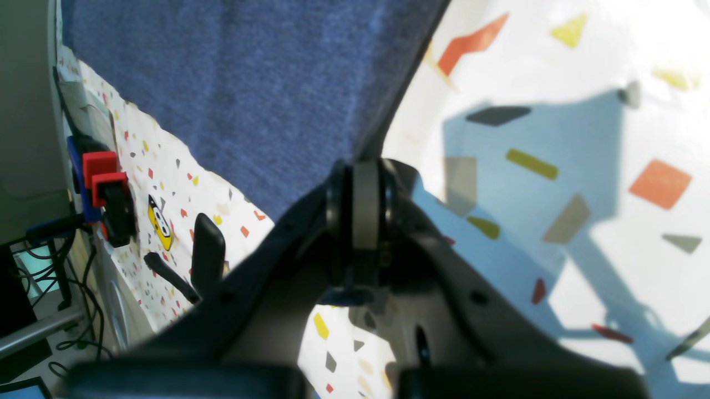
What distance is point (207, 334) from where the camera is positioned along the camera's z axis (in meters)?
0.055

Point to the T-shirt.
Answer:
(250, 82)
